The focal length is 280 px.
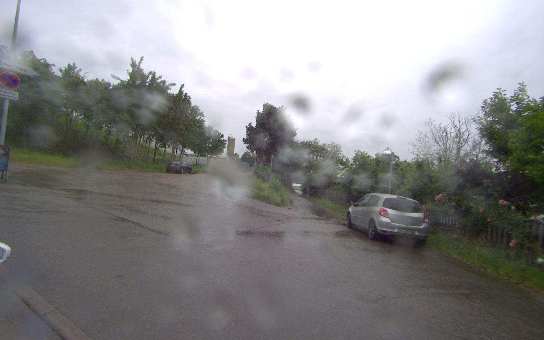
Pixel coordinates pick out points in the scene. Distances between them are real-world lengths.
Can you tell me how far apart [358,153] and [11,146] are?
3883 cm

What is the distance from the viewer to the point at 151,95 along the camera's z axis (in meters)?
27.6

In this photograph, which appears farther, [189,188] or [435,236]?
[189,188]

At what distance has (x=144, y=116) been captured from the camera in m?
27.7

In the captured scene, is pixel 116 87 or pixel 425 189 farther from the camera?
pixel 116 87

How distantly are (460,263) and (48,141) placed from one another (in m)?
46.6

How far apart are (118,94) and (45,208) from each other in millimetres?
21881

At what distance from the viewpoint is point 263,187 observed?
64.8 ft

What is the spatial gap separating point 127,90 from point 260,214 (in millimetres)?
21776

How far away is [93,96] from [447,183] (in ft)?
105

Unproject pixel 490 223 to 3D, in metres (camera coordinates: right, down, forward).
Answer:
(6.03, 1.22, 7.75)

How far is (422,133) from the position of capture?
83.2ft

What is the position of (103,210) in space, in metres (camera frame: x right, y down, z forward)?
(-4.54, 0.84, 7.49)

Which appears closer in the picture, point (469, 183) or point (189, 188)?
point (469, 183)

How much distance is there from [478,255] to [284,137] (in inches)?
1246

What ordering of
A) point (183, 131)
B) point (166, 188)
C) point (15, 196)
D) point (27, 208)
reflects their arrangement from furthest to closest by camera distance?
1. point (183, 131)
2. point (166, 188)
3. point (15, 196)
4. point (27, 208)

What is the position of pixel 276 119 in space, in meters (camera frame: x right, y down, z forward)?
(0.45, -7.64, 38.16)

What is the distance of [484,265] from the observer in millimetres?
6896

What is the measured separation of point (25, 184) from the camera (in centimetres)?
1040

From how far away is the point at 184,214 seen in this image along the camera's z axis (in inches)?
338

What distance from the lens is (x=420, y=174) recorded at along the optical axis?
10.1 meters

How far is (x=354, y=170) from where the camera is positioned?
18.1 meters

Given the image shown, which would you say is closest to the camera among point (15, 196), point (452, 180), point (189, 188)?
point (15, 196)
